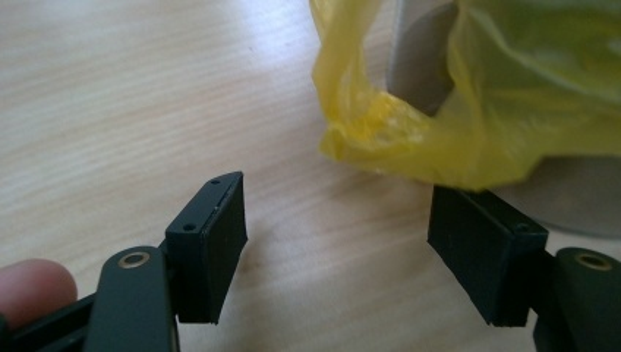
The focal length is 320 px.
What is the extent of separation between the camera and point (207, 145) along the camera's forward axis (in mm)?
136

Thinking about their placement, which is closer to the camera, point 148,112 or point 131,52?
point 148,112

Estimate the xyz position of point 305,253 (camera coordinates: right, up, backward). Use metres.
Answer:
(-0.002, -0.027, -0.112)

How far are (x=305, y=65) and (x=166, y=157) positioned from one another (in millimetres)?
79

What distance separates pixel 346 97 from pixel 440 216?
1.71 inches

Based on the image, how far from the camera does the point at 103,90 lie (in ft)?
0.503

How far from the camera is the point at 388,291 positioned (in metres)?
0.105

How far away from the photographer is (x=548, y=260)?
6.6cm

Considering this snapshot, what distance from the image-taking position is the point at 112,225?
0.119 m

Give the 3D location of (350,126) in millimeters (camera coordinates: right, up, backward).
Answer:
(12, 14, -93)

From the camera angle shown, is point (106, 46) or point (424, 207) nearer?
point (424, 207)

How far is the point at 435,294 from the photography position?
10.4cm

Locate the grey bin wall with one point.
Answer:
(579,198)

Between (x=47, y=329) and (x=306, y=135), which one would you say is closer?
(x=47, y=329)

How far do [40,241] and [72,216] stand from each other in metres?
0.013

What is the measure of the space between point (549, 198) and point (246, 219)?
3.98 inches

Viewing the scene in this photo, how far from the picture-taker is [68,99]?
0.495 ft

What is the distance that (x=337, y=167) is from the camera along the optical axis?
12.9 cm
